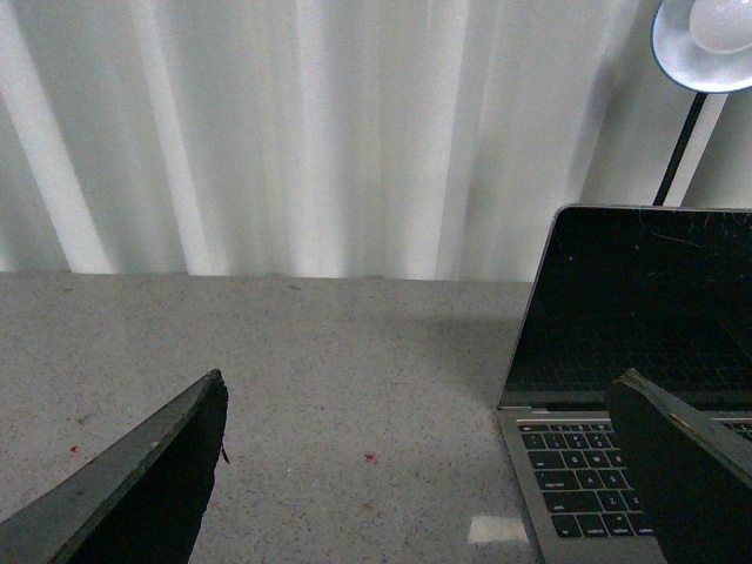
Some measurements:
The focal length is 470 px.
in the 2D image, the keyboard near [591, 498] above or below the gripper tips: below
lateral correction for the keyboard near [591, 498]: right
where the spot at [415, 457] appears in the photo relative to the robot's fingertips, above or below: below
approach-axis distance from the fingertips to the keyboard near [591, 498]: 15 centimeters
